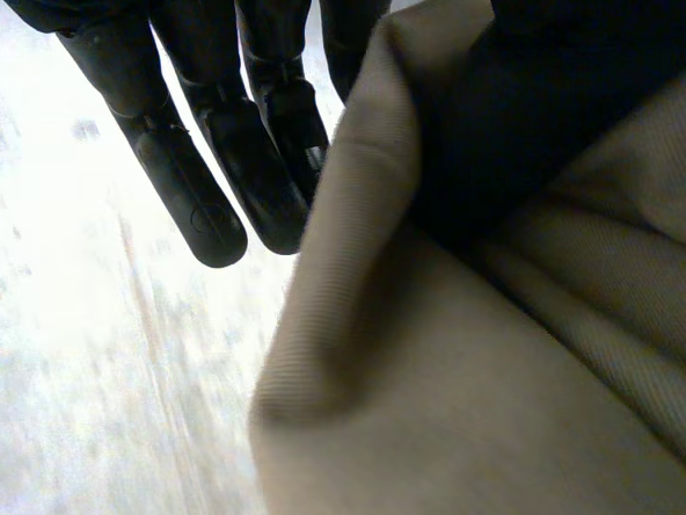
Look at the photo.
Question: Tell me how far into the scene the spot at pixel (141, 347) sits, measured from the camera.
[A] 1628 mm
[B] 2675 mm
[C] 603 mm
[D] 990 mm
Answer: C

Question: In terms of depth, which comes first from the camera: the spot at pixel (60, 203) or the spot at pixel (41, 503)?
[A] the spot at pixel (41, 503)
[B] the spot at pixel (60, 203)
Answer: A

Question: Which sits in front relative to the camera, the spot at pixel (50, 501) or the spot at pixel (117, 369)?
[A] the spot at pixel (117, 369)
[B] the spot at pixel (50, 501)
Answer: B

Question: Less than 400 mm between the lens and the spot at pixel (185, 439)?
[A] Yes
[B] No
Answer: B

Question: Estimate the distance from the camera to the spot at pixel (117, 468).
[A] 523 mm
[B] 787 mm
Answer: A

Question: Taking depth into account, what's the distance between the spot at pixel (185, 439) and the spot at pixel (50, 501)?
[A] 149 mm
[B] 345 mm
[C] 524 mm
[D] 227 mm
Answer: A

